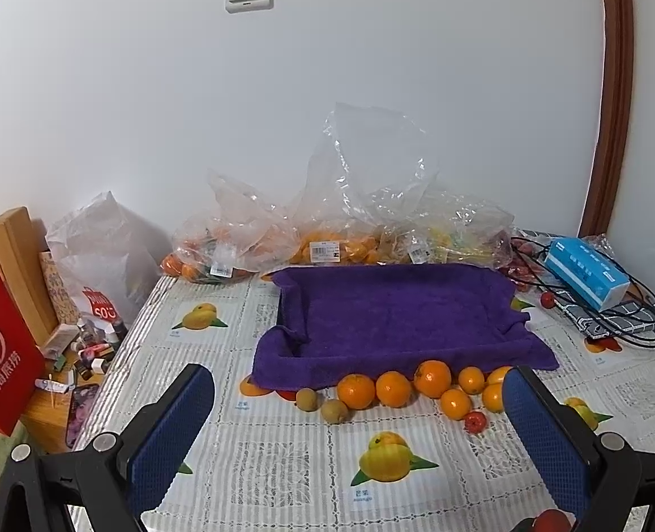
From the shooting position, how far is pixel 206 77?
572 mm

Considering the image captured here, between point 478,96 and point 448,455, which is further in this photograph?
point 478,96

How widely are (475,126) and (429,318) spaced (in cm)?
41.4

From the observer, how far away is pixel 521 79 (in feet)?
1.84

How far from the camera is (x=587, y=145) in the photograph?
619 millimetres

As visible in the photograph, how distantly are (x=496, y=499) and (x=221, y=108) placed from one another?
0.74m

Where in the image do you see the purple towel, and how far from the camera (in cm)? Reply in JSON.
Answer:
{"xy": [399, 314], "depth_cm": 50.4}

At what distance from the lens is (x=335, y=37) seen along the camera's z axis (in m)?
0.54

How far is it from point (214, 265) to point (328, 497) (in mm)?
406

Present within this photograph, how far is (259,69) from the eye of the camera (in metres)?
0.57

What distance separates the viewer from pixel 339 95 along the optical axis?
59.9 cm

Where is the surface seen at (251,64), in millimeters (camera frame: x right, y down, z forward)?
(-150, -377, 564)

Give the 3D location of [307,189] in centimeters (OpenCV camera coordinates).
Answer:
(-3.2, -11.8, 53.3)

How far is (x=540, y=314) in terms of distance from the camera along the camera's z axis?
483 mm

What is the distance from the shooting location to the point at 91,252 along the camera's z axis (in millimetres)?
561

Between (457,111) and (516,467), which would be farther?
(457,111)

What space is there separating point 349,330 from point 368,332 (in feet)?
0.09

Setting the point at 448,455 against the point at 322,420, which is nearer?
the point at 448,455
